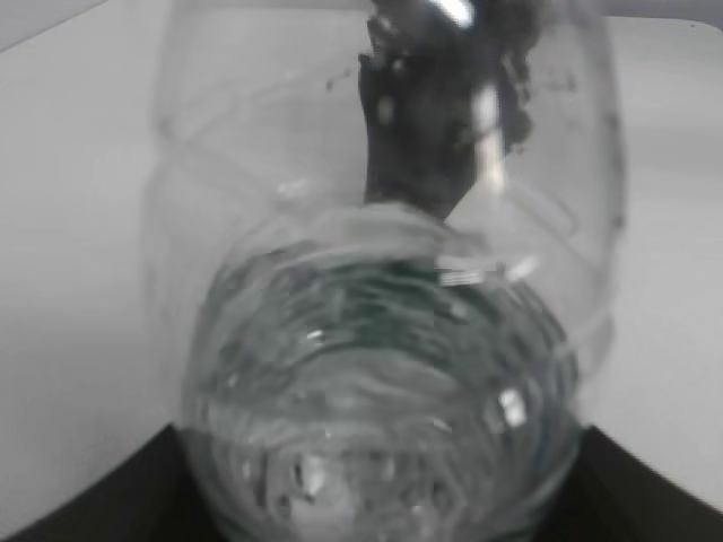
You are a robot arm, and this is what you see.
> What depth does the camera see the spot at pixel (186, 521) at?
8.4 centimeters.
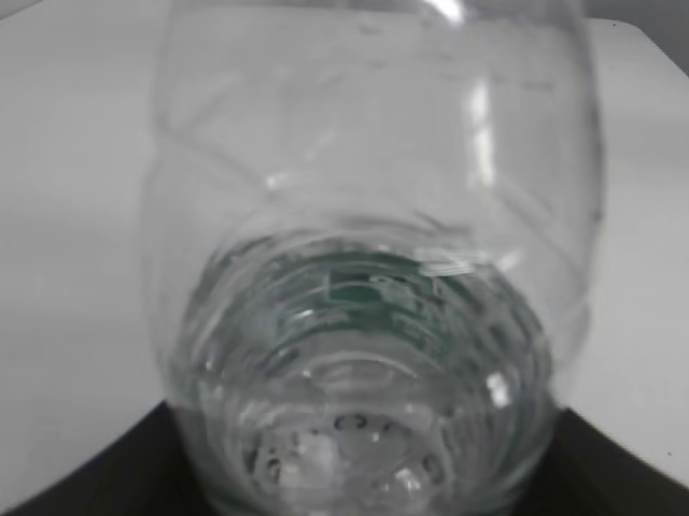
> What depth does the camera see the spot at pixel (214, 442) at?
10.3 centimeters.
